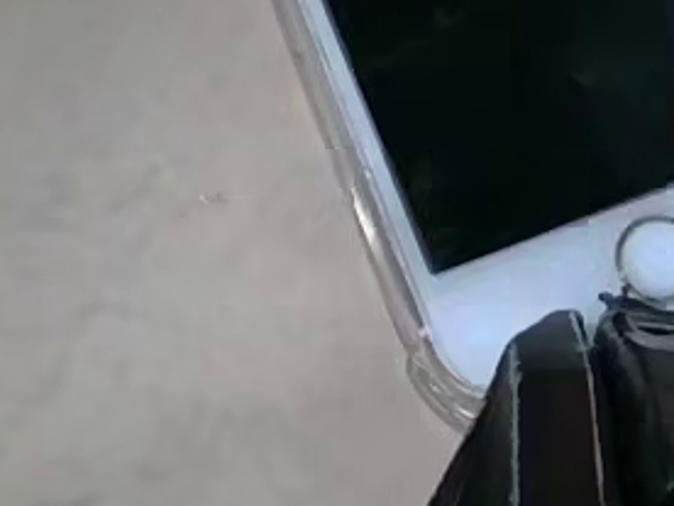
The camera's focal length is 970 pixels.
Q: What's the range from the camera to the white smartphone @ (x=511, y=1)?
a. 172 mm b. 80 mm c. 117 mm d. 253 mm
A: c.
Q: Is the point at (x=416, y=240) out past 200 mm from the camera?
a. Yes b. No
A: b.
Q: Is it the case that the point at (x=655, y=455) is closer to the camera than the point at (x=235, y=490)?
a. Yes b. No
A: a.
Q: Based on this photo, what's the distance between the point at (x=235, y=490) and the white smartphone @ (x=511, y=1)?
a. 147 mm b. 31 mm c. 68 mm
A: c.
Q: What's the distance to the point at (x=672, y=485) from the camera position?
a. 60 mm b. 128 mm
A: a.
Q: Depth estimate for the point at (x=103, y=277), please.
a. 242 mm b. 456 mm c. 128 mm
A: c.
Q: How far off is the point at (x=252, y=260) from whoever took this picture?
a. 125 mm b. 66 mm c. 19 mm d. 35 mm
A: a.
